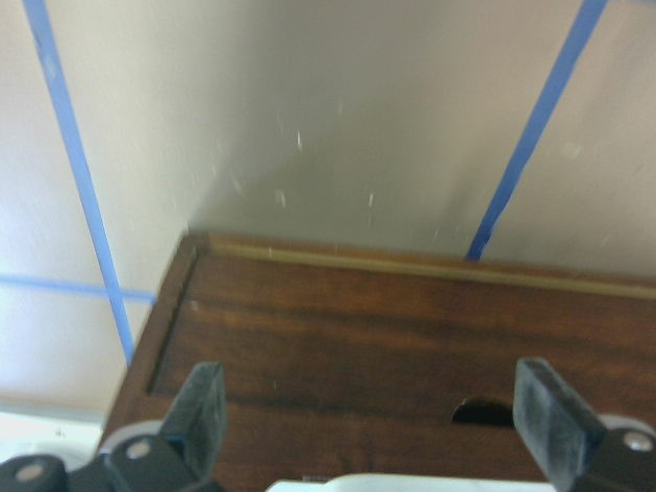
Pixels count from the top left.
**Question:** Estimate how far from the lens the surface at (348, 21) is.
**Answer:** 8.3 in

**Question:** Which is nearest the camera out of the surface at (328, 51) and the surface at (522, 335)?
**Answer:** the surface at (328, 51)

**Question:** The surface at (488, 126) is how far from the surface at (127, 341)?
**Answer:** 12.4 in

